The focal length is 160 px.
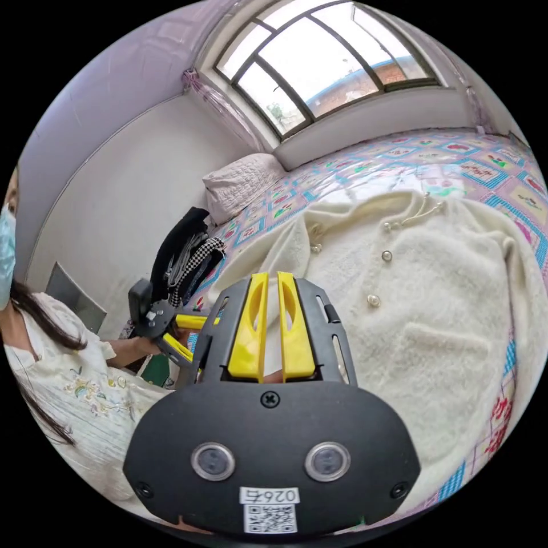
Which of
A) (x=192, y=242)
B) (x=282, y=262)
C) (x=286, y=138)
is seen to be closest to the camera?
(x=282, y=262)

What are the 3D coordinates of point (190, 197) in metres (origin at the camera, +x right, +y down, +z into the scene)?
(-1.061, -1.015, 1.705)

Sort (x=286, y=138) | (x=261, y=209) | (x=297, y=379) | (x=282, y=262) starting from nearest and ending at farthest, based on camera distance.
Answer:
(x=297, y=379), (x=282, y=262), (x=261, y=209), (x=286, y=138)

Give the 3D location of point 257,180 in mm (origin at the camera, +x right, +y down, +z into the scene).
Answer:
(-209, -1139, 1671)

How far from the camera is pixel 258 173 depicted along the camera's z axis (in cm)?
165.8

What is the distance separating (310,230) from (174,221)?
6.242 ft

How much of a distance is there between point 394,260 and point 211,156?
2.389 m

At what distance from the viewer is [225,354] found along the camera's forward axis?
0.065 metres

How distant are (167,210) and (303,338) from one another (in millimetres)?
2196

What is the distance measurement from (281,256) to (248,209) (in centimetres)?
128.3

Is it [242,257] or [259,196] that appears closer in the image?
[242,257]

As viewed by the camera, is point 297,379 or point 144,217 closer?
point 297,379

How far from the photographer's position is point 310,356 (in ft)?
0.211

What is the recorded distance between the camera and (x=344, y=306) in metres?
0.257

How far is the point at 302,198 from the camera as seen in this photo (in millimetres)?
797

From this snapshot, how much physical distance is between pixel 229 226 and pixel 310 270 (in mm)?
1324

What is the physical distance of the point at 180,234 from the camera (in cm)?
71.5

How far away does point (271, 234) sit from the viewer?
476mm

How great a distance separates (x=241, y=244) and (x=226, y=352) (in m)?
0.842

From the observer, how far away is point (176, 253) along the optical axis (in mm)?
737

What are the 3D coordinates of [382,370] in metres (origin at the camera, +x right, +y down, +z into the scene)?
(0.138, 0.119, 0.160)

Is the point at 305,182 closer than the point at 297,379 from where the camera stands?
No

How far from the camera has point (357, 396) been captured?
4.3 cm
